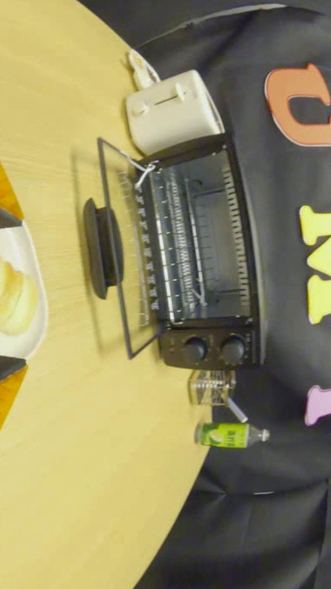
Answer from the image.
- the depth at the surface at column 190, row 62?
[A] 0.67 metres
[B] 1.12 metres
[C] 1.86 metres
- A
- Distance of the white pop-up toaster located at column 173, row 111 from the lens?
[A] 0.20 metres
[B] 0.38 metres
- B
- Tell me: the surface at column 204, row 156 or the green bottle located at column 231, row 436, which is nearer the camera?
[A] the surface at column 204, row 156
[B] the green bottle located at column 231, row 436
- A
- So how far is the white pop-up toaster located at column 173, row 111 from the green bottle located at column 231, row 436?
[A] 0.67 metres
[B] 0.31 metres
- A
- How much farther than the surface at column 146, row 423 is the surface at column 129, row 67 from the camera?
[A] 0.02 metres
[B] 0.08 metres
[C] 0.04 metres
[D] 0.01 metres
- B
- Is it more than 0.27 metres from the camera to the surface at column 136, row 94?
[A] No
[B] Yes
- B
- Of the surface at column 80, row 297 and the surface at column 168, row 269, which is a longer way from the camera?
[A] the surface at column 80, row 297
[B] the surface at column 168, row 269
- B
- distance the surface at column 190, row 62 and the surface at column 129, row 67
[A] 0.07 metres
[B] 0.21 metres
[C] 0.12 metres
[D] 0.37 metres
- D
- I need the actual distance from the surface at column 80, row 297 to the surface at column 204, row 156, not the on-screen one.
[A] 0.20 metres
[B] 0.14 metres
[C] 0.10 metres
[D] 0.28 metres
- D
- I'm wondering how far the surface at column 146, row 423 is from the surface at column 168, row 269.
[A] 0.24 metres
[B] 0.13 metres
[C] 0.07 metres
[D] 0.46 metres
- A
